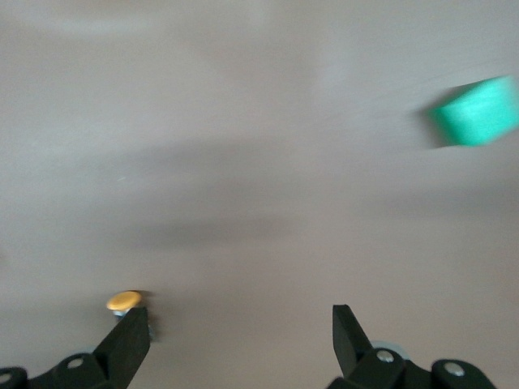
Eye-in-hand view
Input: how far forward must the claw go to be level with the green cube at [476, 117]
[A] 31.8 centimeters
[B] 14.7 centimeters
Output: [B]
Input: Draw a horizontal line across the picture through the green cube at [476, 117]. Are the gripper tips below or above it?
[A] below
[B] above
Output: [A]
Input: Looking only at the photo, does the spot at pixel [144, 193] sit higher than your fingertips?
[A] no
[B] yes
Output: [B]
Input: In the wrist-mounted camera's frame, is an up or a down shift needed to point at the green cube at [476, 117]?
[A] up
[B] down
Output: [A]
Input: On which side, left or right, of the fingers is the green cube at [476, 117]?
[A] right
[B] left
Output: [A]
